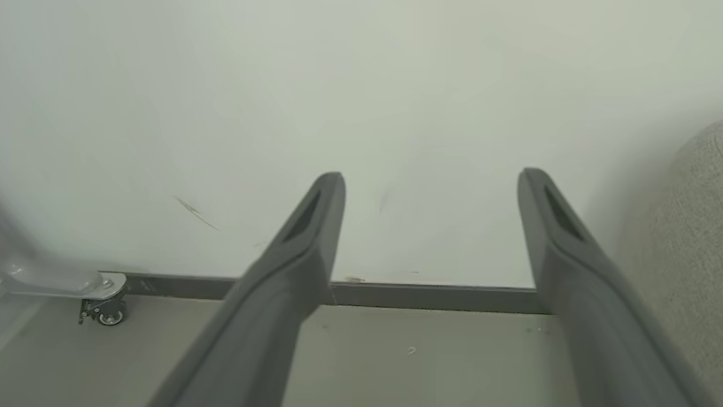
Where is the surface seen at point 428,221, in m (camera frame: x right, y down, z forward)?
(0.078, 0.020, 0.498)

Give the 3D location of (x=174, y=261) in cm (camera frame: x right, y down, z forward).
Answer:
(-27.0, 8.3, 67.5)

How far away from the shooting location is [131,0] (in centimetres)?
41.1

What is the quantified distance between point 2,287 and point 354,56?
2.226 feet

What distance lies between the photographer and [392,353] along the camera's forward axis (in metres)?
0.57

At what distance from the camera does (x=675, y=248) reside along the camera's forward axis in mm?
267

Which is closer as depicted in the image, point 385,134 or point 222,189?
point 385,134

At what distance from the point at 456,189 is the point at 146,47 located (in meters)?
0.34

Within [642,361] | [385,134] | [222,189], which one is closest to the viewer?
[642,361]

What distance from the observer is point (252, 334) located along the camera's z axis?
0.239 feet

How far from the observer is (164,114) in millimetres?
496

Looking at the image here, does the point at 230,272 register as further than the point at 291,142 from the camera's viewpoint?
Yes

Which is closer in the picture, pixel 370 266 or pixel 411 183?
pixel 411 183

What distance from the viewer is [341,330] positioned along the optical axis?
0.61m

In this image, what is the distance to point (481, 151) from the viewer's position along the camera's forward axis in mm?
417

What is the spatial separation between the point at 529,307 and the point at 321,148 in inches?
13.06

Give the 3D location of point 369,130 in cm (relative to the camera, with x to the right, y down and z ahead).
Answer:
(0.9, -7.4, 43.6)

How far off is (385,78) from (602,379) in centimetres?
35.9

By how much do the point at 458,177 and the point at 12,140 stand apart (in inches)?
22.41

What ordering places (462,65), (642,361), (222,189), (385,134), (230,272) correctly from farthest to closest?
1. (230,272)
2. (222,189)
3. (385,134)
4. (462,65)
5. (642,361)

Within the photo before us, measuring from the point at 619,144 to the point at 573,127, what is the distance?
0.04m

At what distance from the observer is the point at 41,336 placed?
72.4 centimetres

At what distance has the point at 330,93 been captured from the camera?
41.9cm
